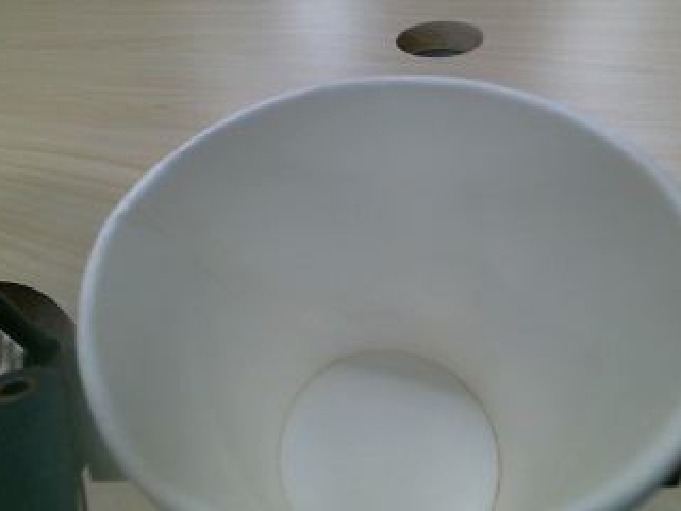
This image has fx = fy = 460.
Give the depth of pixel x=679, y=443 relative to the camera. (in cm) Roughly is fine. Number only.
5

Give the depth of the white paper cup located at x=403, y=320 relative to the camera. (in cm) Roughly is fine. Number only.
11

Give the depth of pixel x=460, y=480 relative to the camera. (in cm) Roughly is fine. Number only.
9

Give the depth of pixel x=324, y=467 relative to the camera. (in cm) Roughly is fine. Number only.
10

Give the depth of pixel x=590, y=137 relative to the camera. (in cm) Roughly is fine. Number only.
7

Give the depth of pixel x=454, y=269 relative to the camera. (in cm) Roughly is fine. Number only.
10

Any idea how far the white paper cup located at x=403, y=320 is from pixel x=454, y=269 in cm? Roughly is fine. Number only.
2

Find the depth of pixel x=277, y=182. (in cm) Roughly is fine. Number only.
9

